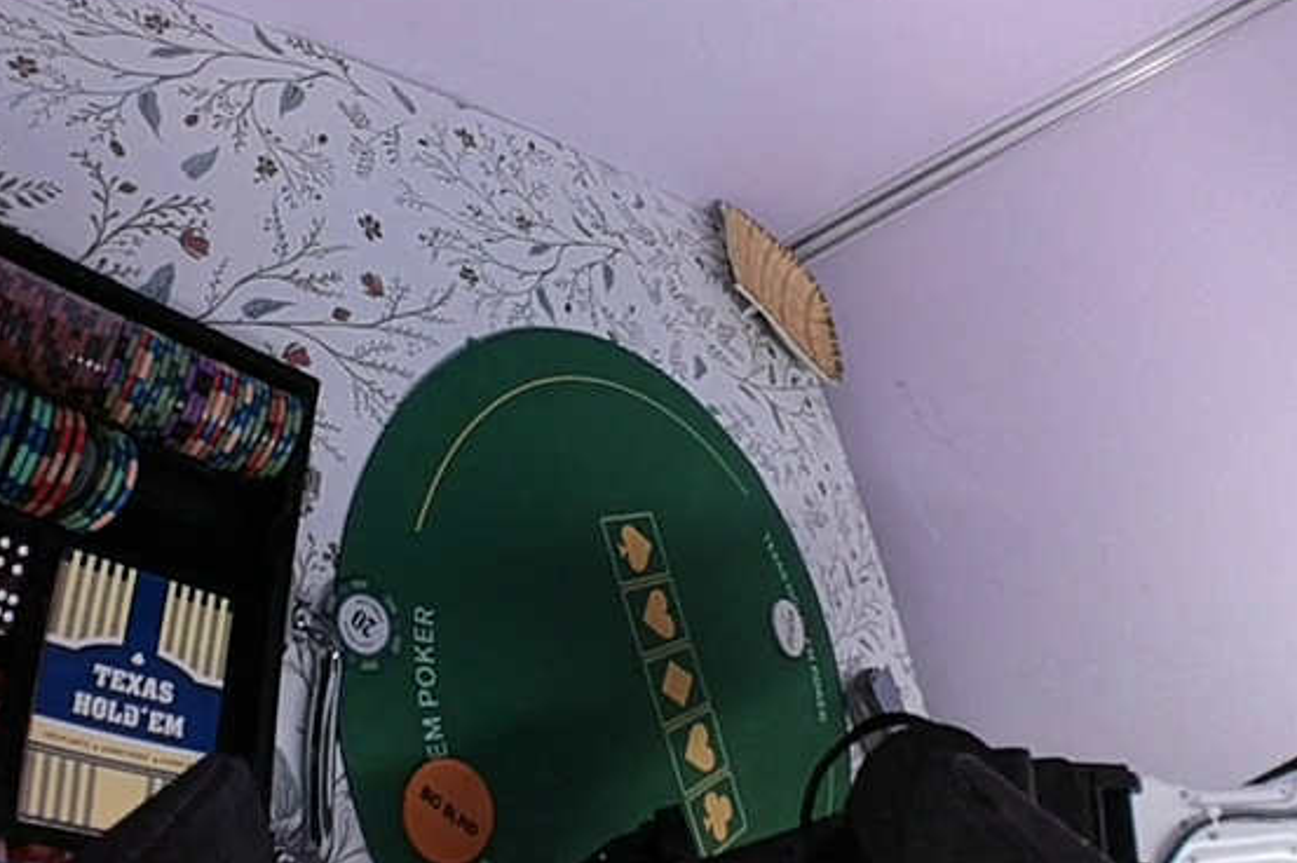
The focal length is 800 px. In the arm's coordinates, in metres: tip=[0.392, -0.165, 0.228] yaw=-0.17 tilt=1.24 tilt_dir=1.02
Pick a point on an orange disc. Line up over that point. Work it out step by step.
Orange disc: pixel (446, 800)
Going straight down, the gripper lands at: (112, 818)
Offset right in the image ≈ 0.143 m
Offset up in the image ≈ 0.035 m
Image right, in the arm's axes = (cos(yaw), sin(yaw)) = (cos(-0.17), sin(-0.17)) = (0.986, -0.169)
Image up, in the arm's axes = (-sin(yaw), cos(yaw)) = (0.169, 0.986)
Move = offset right × image right + offset up × image up = 0.143 × (0.986, -0.169) + 0.035 × (0.169, 0.986) = (0.147, 0.010) m
New position = tip + move = (0.392, -0.165) + (0.147, 0.010) = (0.539, -0.155) m
Distance to move = √(0.147² + 0.010²) = 0.147 m
Lined up already (within 0.02 m)? 0.147 ≥ 0.02, so no
